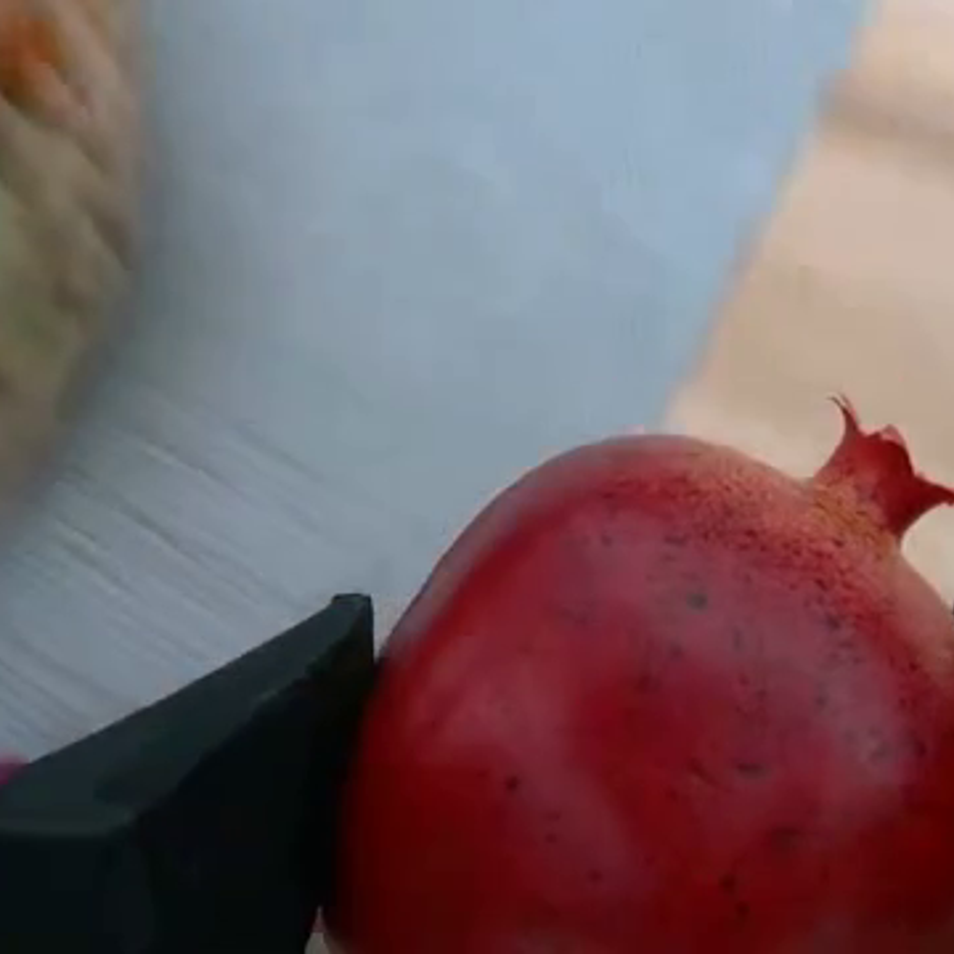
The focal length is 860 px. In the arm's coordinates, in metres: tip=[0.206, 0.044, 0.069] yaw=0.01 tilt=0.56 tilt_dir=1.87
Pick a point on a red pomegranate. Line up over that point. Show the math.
Red pomegranate: pixel (679, 703)
Spot straight below the gripper: (682, 629)
Offset right in the picture ≈ 0.002 m
Offset up in the picture ≈ -0.007 m
Picture right, in the arm's axes = (cos(yaw), sin(yaw)) = (cos(0.01), sin(0.01)) = (1.000, 0.010)
Picture up, in the arm's axes = (-sin(yaw), cos(yaw)) = (-0.010, 1.000)
Move = offset right × picture right + offset up × picture up = 0.002 × (1.000, 0.010) + (-0.007) × (-0.010, 1.000) = (0.002, -0.007) m
Goal = tip + move = (0.206, 0.044) + (0.002, -0.007) = (0.208, 0.037) m
Distance to move = √(0.002² + (-0.007)²) = 0.007 m
Lined up already (within 0.02 m)? 0.007 < 0.02, so yes
